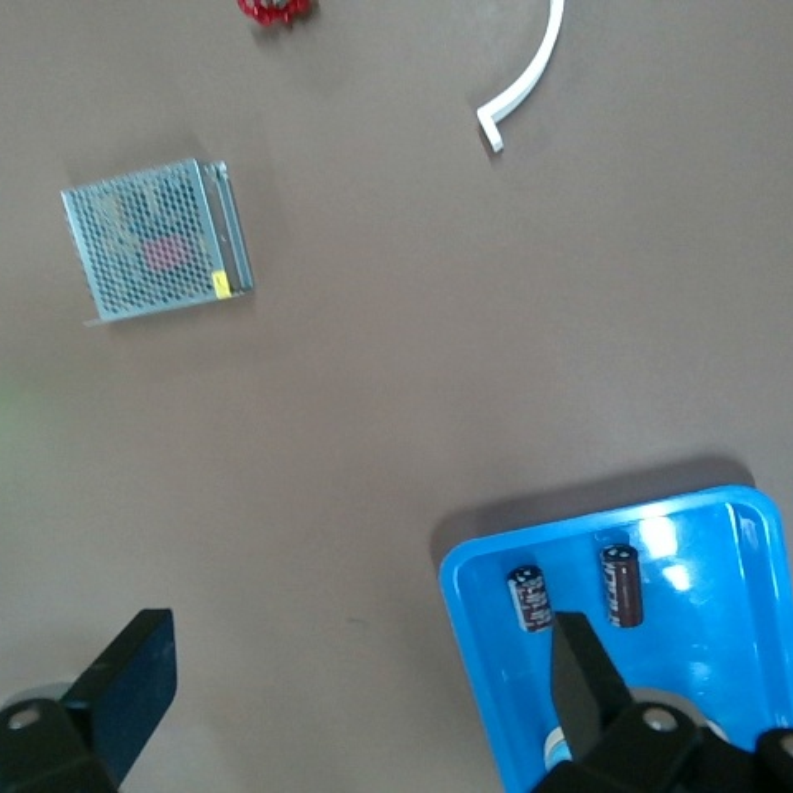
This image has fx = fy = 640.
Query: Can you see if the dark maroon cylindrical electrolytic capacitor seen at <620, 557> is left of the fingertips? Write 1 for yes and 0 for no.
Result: 0
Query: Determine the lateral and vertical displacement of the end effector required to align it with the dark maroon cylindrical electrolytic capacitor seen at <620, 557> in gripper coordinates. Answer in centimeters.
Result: It's 18.1 centimeters right and 8.9 centimeters down.
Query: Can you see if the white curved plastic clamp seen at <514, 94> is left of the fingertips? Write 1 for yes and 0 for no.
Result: 0
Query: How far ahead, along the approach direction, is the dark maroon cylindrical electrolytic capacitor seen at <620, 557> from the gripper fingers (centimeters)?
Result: Around 33.4 centimeters forward.
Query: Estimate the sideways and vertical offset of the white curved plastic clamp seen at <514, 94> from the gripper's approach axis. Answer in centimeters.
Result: Move 8.4 centimeters right and 24.5 centimeters up.
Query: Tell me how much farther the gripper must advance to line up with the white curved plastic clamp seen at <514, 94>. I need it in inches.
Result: Something like 11.2 inches.
